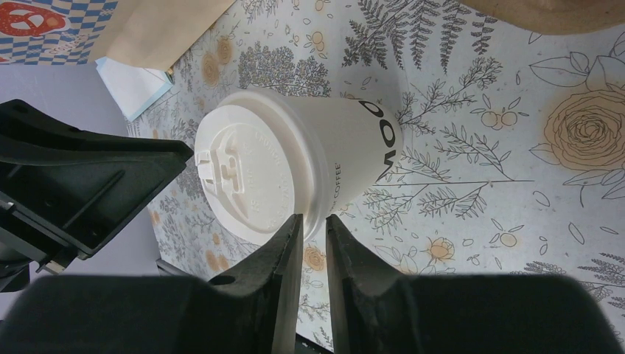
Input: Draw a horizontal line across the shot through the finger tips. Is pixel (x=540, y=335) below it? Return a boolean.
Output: True
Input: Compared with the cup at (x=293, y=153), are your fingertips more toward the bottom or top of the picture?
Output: Bottom
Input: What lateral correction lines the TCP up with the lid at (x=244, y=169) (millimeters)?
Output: 37 mm left
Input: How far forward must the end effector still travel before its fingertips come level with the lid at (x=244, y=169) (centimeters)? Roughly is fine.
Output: 3 cm
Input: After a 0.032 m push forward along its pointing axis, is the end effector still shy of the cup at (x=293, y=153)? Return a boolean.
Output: False
